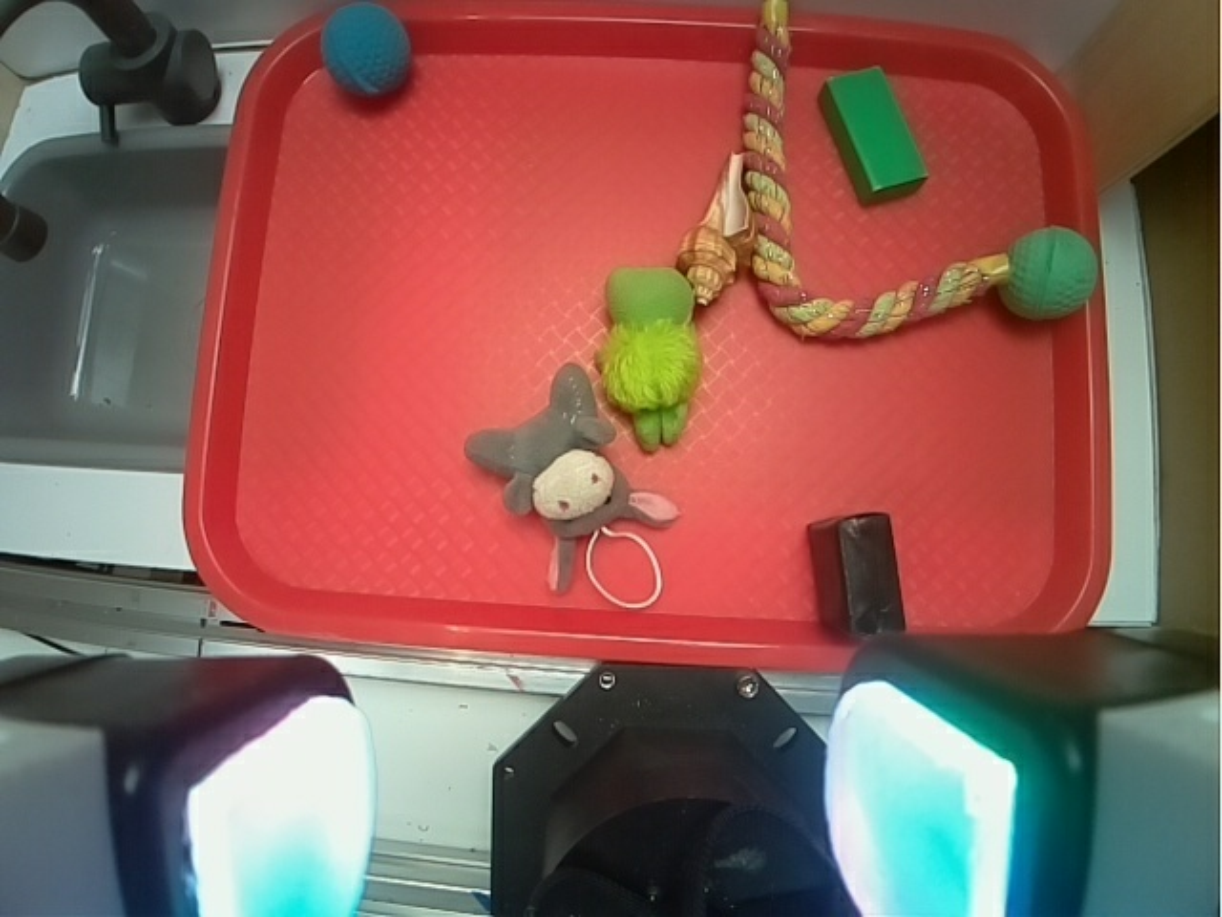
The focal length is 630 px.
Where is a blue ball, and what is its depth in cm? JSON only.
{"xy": [365, 46], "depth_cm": 28.7}
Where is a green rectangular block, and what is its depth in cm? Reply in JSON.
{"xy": [873, 130], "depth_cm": 29.1}
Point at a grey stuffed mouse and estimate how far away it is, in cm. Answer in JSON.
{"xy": [564, 476], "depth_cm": 25.3}
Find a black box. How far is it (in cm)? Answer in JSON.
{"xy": [858, 570], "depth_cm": 23.5}
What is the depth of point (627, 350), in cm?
26.5
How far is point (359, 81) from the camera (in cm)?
29.5
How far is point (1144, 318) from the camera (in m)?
0.287
